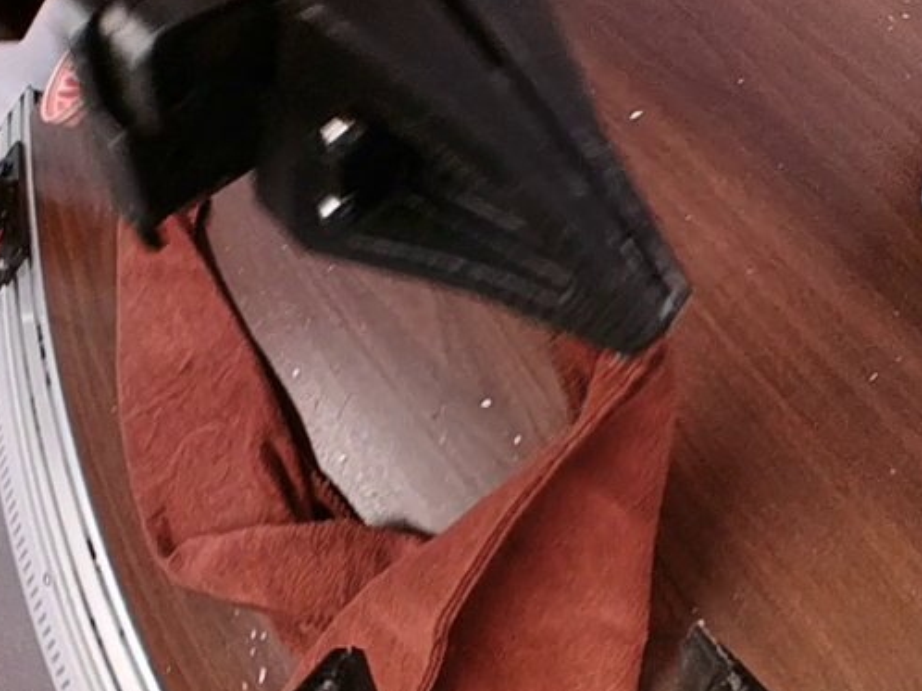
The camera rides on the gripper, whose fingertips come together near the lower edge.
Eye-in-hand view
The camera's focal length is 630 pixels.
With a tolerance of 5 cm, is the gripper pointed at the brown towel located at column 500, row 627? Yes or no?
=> No
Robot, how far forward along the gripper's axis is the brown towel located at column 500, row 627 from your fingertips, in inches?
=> The gripper's remaining advance to be level with the brown towel located at column 500, row 627 is 3 in.
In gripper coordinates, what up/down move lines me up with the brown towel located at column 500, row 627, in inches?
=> The gripper's vertical error to the brown towel located at column 500, row 627, expressed in its own frame, is 3 in down.
